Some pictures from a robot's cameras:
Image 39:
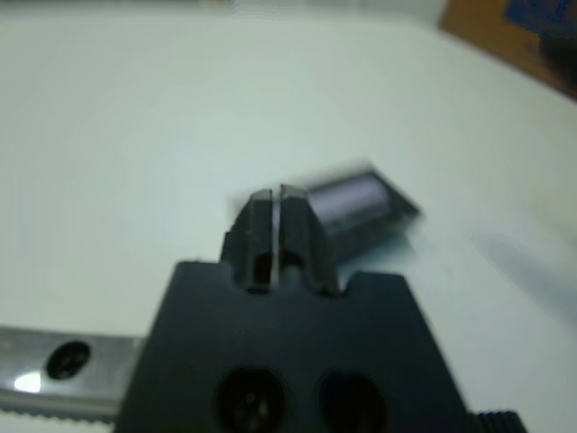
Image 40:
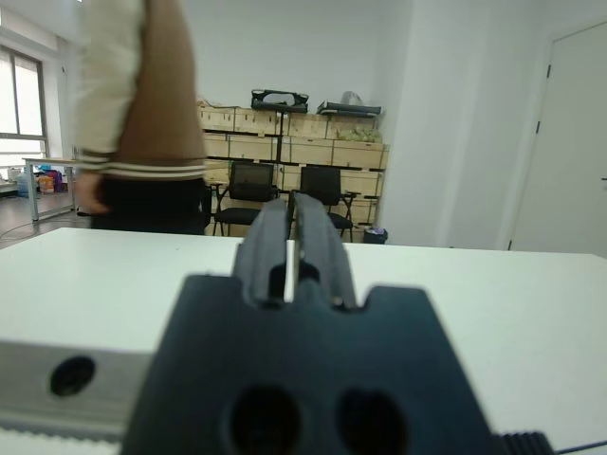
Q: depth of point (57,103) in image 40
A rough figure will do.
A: ~404 cm.
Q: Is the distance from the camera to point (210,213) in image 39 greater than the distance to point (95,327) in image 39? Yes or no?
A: Yes.
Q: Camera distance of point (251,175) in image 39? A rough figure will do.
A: ~22 cm.
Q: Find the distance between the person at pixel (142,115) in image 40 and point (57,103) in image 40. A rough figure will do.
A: ~474 cm.
